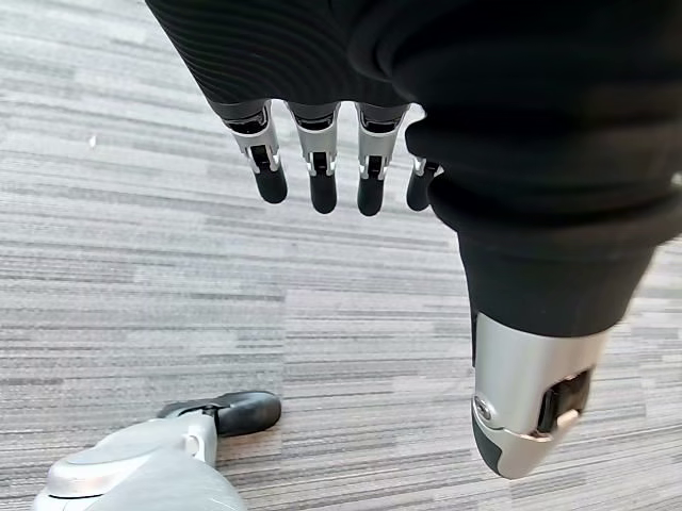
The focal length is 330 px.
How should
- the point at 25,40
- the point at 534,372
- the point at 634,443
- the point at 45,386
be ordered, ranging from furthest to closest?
the point at 634,443 > the point at 25,40 > the point at 45,386 > the point at 534,372

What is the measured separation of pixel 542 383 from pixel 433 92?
0.059 m

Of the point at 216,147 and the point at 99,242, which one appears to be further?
the point at 216,147

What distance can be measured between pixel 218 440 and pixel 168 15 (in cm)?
60.6

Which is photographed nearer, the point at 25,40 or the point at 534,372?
the point at 534,372

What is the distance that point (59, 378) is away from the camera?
0.503 m

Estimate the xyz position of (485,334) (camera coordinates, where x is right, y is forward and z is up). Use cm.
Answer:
(3.0, 7.4, -1.3)

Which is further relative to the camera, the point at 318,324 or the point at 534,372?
the point at 318,324

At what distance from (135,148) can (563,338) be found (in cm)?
73.4

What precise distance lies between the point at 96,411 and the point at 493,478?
2.430 ft

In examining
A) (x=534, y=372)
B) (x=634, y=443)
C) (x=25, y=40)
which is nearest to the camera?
(x=534, y=372)

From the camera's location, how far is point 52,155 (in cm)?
56.5

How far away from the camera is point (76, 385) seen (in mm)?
508

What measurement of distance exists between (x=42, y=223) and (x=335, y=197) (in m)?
0.602

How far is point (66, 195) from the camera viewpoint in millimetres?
559

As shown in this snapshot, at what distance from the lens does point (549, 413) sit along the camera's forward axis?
0.069 m

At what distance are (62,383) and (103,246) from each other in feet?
0.728

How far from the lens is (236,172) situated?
653mm

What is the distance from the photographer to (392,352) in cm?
67.5

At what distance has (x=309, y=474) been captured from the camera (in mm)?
581

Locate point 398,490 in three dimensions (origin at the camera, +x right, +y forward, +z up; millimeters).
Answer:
(93, 623, -405)

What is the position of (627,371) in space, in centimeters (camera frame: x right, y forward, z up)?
(75.0, 89.2, -26.1)

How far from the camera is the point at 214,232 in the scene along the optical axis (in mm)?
617
